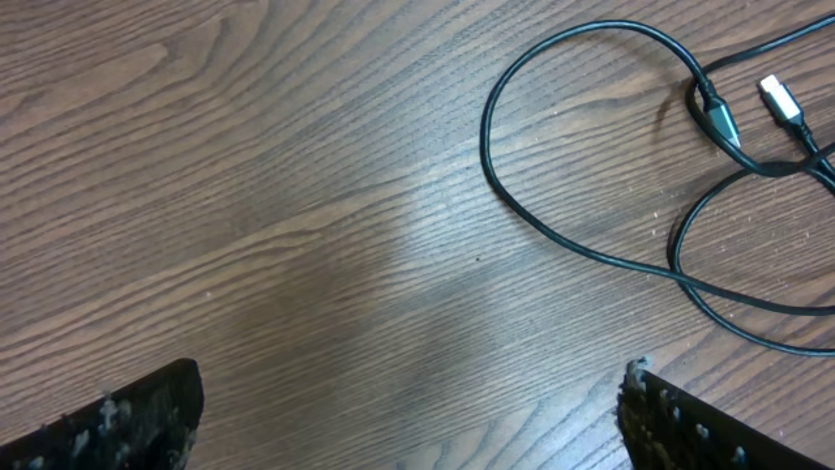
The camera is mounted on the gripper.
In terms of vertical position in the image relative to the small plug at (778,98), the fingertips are further down.
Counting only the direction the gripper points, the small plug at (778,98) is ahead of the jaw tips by 192 millimetres.
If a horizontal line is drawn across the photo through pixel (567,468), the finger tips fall above it.
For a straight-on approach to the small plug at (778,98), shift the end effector 216 millimetres right and 36 millimetres up.
